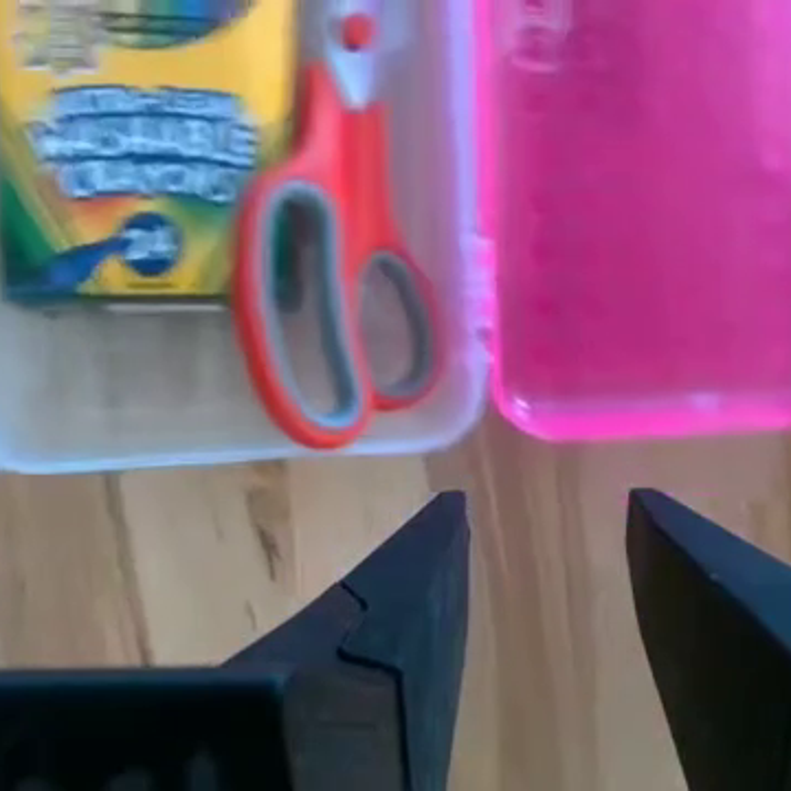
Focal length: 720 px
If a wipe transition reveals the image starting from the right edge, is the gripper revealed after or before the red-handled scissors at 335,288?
Before.
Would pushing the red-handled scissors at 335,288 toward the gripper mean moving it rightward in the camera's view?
Yes.
